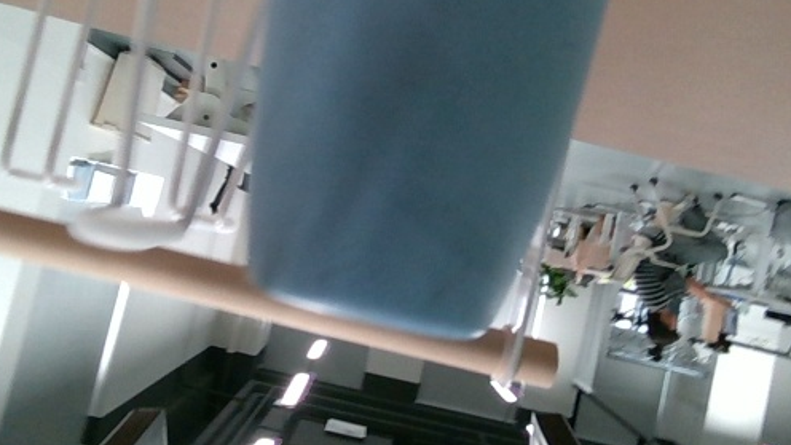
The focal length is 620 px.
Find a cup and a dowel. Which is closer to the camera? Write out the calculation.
Cup: at (436, 70), depth ≈ 12.7 cm
Dowel: at (51, 240), depth ≈ 17.7 cm
Comparison: 12.7 < 17.7
Closer to the camera: cup
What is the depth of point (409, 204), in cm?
13.0
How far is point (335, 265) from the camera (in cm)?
13.2
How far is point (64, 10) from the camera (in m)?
0.57
